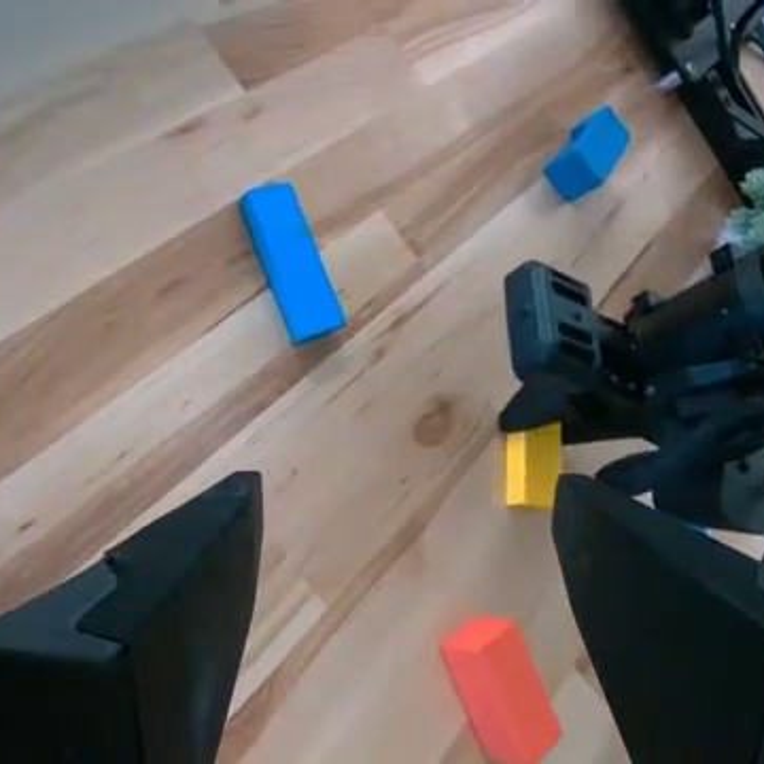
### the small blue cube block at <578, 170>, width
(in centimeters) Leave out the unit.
3.5

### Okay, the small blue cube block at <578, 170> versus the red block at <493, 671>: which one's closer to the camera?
red block

